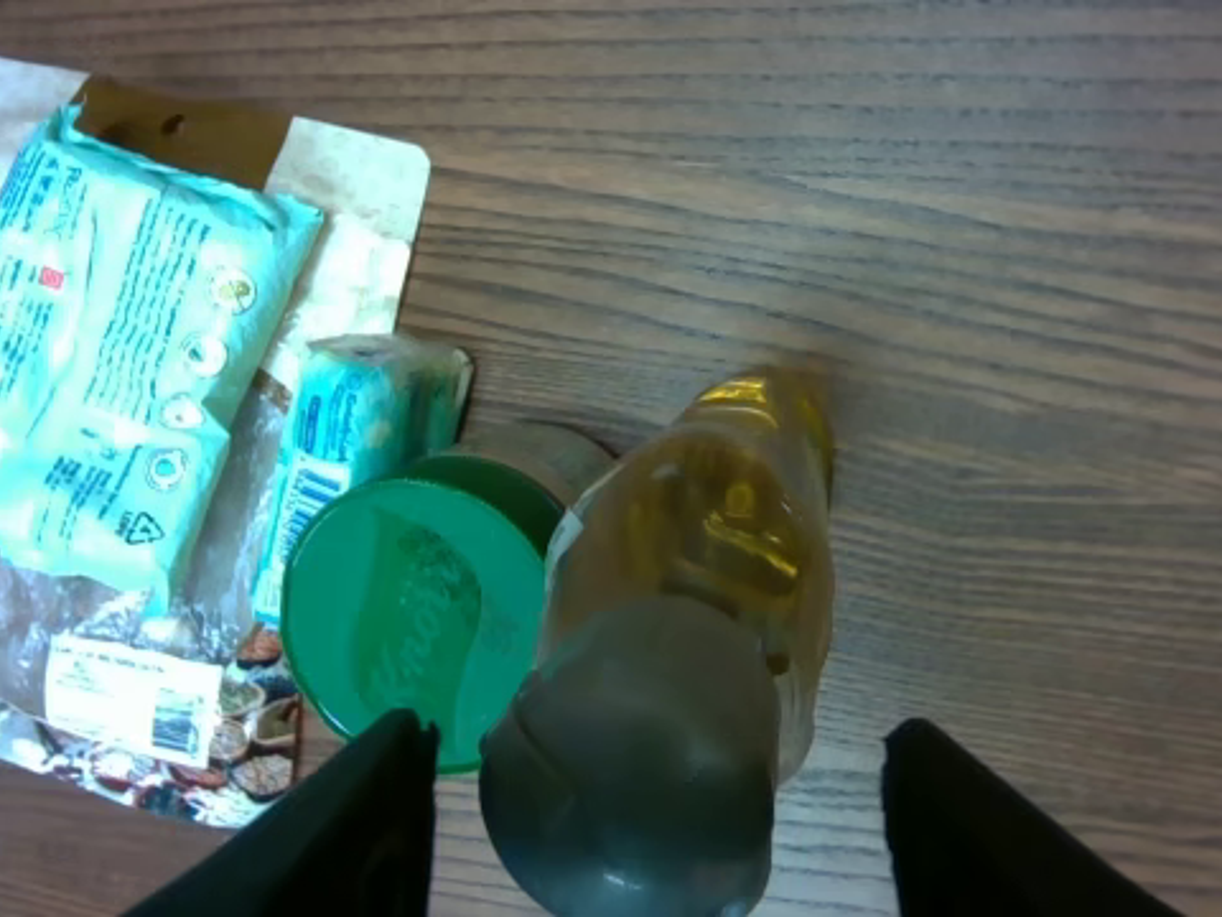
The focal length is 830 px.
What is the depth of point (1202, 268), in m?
0.211
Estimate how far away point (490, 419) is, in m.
0.250
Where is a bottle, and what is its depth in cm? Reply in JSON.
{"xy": [647, 739], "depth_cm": 7.9}
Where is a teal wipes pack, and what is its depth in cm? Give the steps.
Pixel: (128, 278)
Opposite edges: (15, 561), (172, 168)
Size in pixels = sqrt((172 - 15)^2 + (561 - 168)^2) = 423 px
True size ≈ 11.8 cm
Distance from the camera = focal length * true size / size in pixels = 830 * 11.8 / 423 = 23.2 cm
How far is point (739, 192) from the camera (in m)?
0.227
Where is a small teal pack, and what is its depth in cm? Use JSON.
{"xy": [375, 411], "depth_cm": 20.2}
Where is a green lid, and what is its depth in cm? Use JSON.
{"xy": [416, 561], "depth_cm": 17.0}
